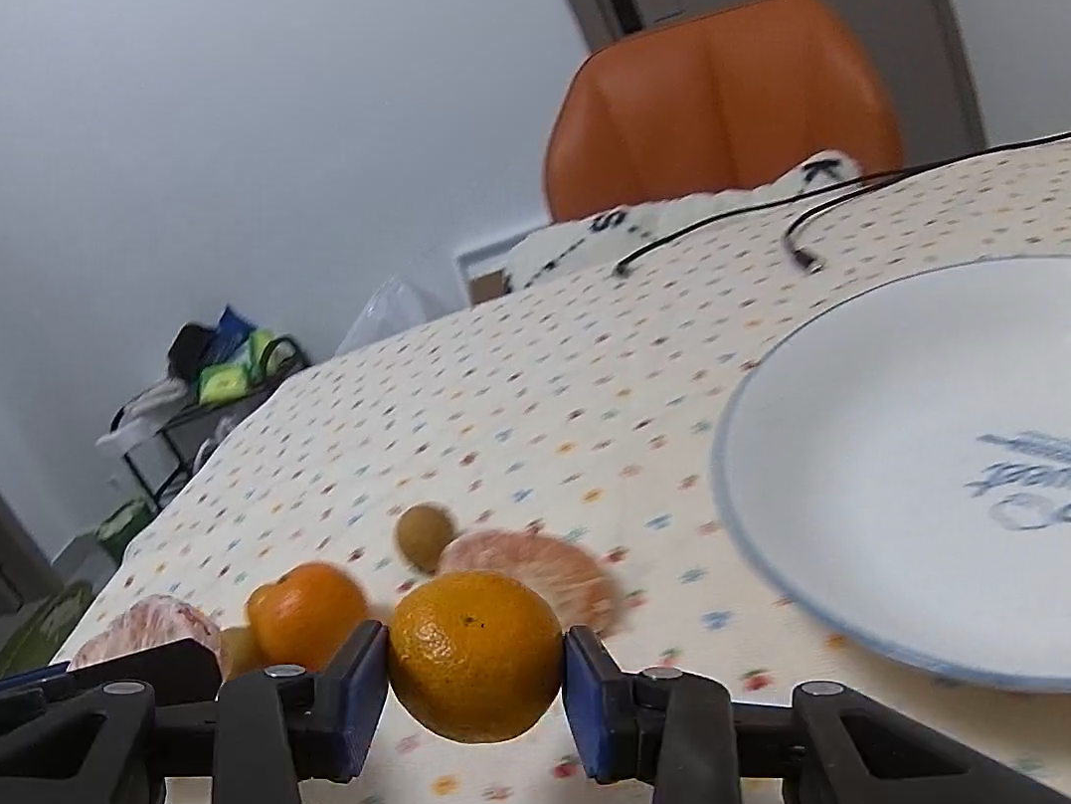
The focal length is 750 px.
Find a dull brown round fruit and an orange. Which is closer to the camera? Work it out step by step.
Dull brown round fruit: at (428, 528), depth ≈ 29.1 cm
Orange: at (477, 646), depth ≈ 12.4 cm
Compare the depths: 12.4 < 29.1
Answer: orange
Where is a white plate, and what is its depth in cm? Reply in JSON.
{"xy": [996, 471], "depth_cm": 19.6}
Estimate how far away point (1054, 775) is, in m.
0.119
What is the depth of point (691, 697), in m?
0.093
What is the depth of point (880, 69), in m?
1.343
